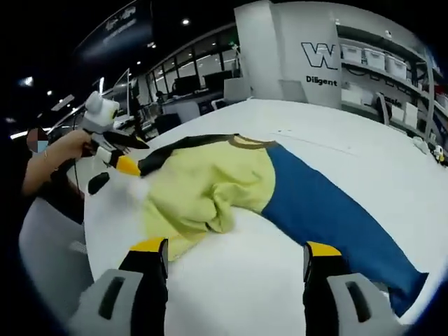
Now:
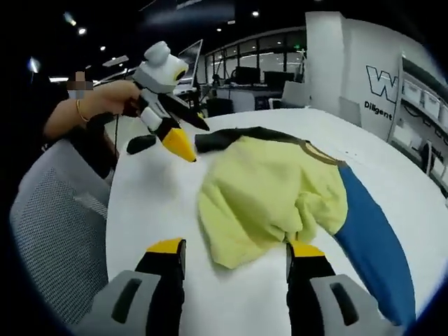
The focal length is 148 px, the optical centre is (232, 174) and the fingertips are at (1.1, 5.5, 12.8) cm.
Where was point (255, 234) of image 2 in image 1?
[185, 230]
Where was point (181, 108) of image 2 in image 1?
[124, 138]
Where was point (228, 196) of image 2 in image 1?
[159, 206]
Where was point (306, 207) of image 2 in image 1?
[218, 196]
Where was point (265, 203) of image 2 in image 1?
[187, 204]
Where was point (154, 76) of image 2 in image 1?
[96, 121]
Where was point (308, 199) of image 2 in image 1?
[219, 190]
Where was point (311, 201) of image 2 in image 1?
[223, 190]
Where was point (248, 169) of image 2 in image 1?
[177, 179]
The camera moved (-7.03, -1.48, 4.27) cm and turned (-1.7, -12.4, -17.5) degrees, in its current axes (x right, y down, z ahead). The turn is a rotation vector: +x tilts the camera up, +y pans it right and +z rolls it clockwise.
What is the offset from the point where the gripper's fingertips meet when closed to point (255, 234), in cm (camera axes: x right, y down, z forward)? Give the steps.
Match in image 1: (185, 230)
Lens distortion: too large to triangulate
Estimated depth ≈ 15.6 cm
Right of the camera ≈ 2.7 cm
Down from the camera ≈ 6.8 cm
From the fingertips = (right, down, depth) - fingertips = (2.7, 6.8, 15.6) - (1.1, 5.5, 12.8) = (1.6, 1.3, 2.8) cm
If I closed now, would that point be between the fingertips? no
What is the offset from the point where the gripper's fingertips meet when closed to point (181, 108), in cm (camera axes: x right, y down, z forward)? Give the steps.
Match in image 1: (124, 138)
Lens distortion: too large to triangulate
Estimated depth ≈ 24.7 cm
Right of the camera ≈ -9.6 cm
Down from the camera ≈ -12.5 cm
From the fingertips = (right, down, depth) - fingertips = (-9.6, -12.5, 24.7) - (1.1, 5.5, 12.8) = (-10.7, -18.0, 11.9) cm
If I closed now, would that point be between the fingertips? no
